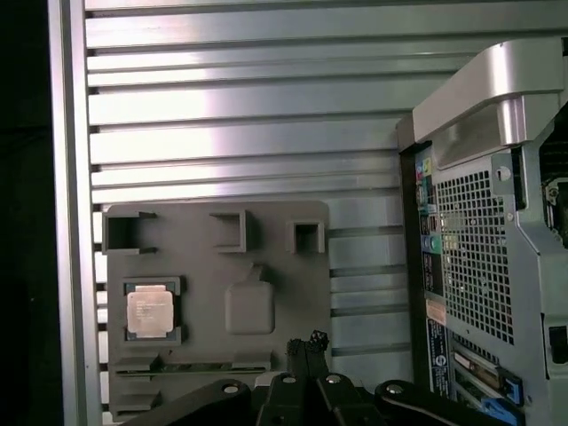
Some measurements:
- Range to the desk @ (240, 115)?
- 35.7 centimeters
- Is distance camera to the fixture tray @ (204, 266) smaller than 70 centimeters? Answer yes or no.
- yes
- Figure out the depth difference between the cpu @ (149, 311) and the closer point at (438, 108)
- 7.1 centimeters
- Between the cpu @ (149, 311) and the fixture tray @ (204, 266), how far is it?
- 6.5 centimeters
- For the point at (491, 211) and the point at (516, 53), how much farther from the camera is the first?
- 3.9 centimeters
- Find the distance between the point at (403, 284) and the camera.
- 35.6 centimeters
